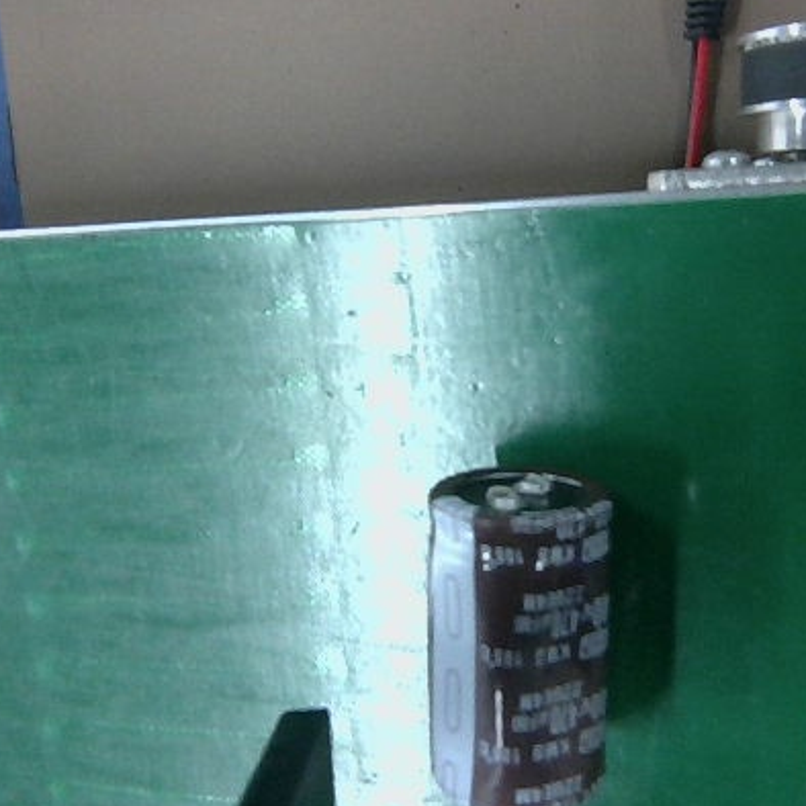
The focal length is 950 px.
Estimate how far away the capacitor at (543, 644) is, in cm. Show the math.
True size ≈ 2.9 cm
Opposite edges: (430, 644), (606, 644)
Size in pixels = 606 − 430 = 176 px
Depth = focal length × true size ÷ size in pixels = 950 × 2.9 ÷ 176 = 15.7 cm
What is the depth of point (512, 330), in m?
0.17
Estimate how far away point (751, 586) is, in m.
0.17
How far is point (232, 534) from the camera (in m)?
0.20
